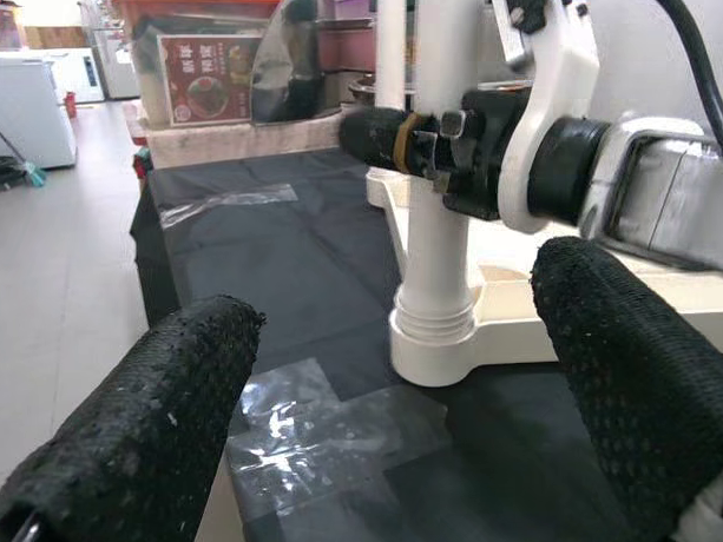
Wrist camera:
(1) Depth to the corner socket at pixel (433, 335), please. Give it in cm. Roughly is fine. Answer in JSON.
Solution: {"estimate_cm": 29}
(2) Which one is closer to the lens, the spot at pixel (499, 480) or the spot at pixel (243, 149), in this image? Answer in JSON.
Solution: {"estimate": "spot at pixel (499, 480)"}
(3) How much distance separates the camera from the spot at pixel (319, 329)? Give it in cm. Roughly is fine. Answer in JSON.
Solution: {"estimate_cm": 36}
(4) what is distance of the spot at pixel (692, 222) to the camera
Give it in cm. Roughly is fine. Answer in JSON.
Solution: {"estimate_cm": 16}
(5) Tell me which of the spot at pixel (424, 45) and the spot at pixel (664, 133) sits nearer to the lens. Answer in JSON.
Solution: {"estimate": "spot at pixel (664, 133)"}
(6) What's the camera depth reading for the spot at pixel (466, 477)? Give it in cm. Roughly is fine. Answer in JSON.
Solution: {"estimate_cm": 24}
